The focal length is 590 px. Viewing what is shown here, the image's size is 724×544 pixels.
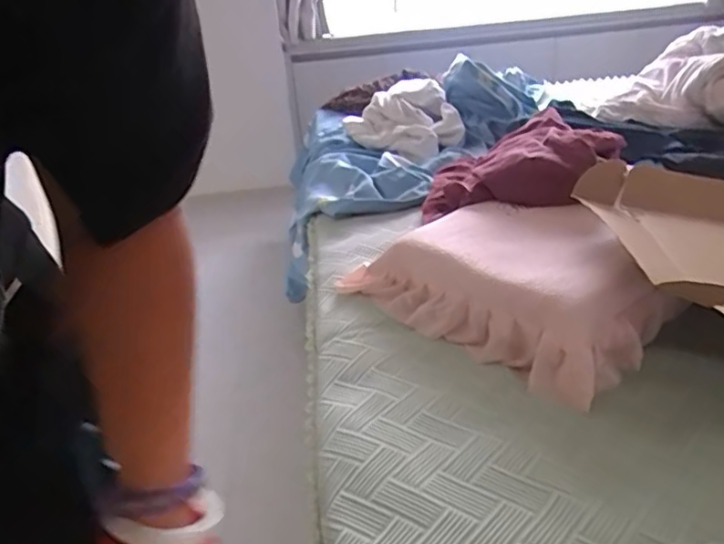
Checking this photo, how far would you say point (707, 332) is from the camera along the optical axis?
782 mm

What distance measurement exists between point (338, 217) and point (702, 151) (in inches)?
31.99

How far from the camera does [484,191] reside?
43.26 inches

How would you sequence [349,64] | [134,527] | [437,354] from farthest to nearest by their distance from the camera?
1. [349,64]
2. [437,354]
3. [134,527]

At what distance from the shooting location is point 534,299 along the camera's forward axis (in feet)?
2.691

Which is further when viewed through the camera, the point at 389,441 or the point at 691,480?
the point at 389,441

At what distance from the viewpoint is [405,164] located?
1387 mm

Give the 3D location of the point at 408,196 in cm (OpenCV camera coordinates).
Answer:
(10.3, -16.5, 130.2)

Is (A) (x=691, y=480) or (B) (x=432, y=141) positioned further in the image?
(B) (x=432, y=141)

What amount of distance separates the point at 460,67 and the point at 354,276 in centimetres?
79.8

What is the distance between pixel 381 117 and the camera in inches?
61.61

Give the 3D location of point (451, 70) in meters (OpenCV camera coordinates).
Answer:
(0.241, -0.539, 1.590)

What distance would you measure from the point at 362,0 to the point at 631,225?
1.975m

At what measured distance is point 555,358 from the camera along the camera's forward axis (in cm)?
75.9

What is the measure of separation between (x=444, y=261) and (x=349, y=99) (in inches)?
42.21

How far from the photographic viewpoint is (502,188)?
3.801ft

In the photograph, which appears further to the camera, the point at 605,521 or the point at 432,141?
the point at 432,141

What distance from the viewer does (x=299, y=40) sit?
6.917 ft

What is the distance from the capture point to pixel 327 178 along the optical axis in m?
1.410

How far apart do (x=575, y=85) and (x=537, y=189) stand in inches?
37.27

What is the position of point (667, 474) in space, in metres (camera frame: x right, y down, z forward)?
(0.334, 0.221, 0.650)

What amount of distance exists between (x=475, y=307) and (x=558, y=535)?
0.353m

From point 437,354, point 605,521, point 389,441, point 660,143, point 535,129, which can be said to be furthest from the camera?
point 660,143
